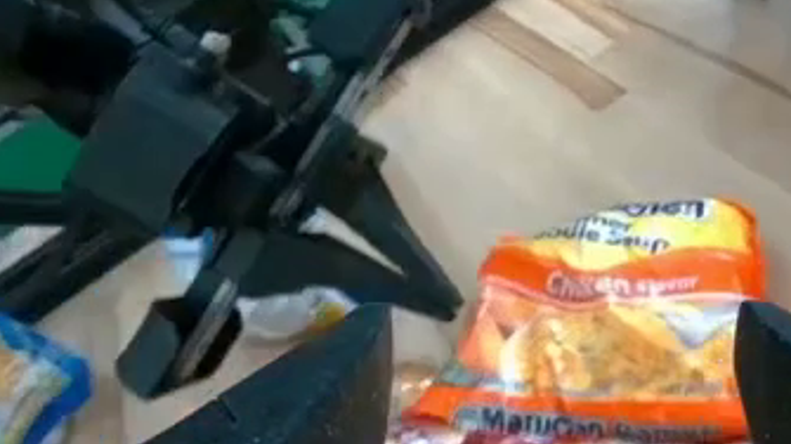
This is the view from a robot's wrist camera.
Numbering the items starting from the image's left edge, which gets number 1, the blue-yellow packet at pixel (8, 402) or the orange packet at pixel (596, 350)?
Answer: the blue-yellow packet
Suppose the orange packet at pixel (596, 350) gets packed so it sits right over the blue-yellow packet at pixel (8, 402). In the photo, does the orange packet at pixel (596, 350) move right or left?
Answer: left
